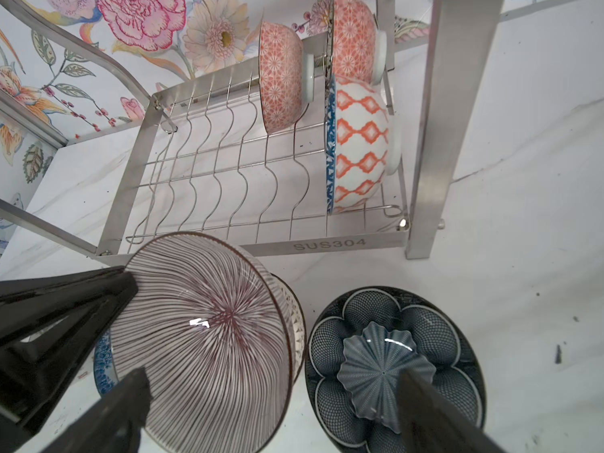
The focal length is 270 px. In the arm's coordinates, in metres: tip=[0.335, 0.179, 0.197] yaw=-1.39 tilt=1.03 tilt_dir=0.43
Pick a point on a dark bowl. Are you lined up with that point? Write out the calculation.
Dark bowl: pixel (361, 318)
Where the gripper would land if lowered straight down: (292, 384)
Gap right in the image ≈ 0.025 m
Gap up in the image ≈ 0.049 m
Image right, in the arm's axes = (cos(yaw), sin(yaw)) = (cos(-1.39), sin(-1.39)) = (0.180, -0.984)
Image up, in the arm's axes = (-sin(yaw), cos(yaw)) = (0.984, 0.180)
Move = gap right × image right + gap up × image up = 0.025 × (0.180, -0.984) + 0.049 × (0.984, 0.180) = (0.053, -0.016) m
Target = tip + move = (0.335, 0.179) + (0.053, -0.016) = (0.388, 0.163) m
Distance to move = √(0.053² + (-0.016)²) = 0.055 m
Lined up (within 0.02 m)? 0.055 ≥ 0.02, so no
